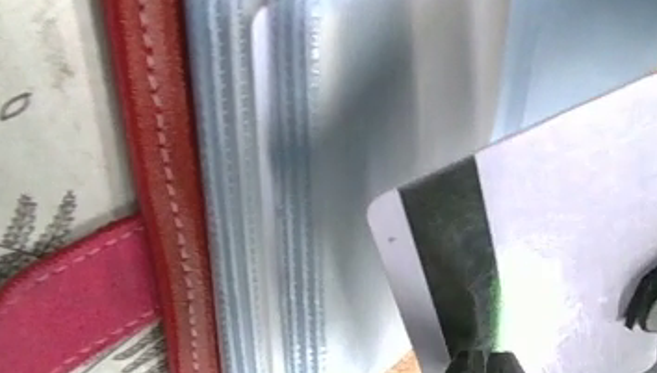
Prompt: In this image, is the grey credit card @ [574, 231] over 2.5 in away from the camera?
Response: yes

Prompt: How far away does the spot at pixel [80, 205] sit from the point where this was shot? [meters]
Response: 0.123 m

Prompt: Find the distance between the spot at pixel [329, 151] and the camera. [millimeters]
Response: 132 mm

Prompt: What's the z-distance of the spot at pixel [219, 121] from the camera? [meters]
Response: 0.122 m

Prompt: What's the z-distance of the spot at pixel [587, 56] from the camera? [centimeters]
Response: 19.4 cm

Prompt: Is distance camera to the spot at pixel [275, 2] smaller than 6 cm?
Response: no

